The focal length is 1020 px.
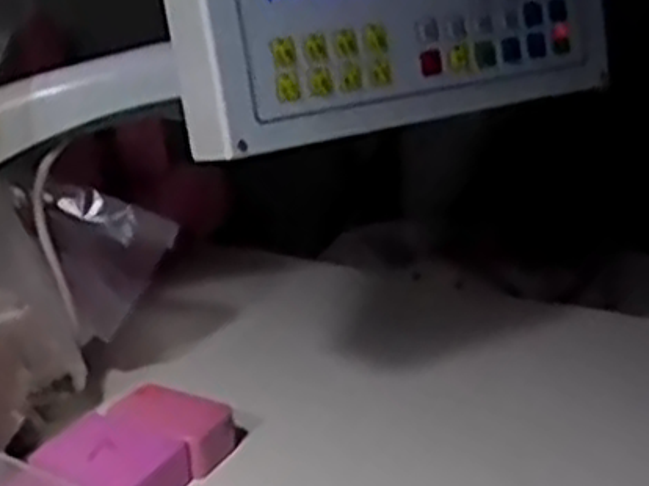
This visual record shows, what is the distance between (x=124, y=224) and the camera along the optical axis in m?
0.648

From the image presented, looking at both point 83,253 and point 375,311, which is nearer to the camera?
point 83,253

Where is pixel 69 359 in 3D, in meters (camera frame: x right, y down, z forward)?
(-0.161, 0.074, 0.635)

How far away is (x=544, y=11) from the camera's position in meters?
0.561

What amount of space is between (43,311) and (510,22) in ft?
1.051

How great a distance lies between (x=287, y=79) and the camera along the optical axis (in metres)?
0.501

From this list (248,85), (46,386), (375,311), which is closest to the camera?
(248,85)

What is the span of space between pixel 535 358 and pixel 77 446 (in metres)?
0.343

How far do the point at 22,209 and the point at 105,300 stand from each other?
77 mm

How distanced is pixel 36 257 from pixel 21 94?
0.098 meters

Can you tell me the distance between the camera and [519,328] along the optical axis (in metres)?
0.753

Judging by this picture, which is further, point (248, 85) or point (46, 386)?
point (46, 386)

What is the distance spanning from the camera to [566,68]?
0.575 meters

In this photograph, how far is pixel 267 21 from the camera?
488 millimetres

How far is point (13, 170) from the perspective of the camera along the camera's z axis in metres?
0.631

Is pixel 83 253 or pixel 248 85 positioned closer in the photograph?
pixel 248 85

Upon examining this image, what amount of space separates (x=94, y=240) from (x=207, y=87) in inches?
7.07

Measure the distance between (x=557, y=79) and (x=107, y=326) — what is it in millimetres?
316

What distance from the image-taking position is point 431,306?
2.635 feet

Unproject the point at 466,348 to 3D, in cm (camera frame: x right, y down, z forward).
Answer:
(10.5, 7.9, 76.5)

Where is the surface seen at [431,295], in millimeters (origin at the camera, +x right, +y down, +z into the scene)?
(84, 42, 806)

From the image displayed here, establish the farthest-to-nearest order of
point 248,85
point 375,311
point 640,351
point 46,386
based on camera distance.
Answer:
point 375,311 → point 640,351 → point 46,386 → point 248,85

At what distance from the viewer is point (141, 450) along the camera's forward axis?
568mm
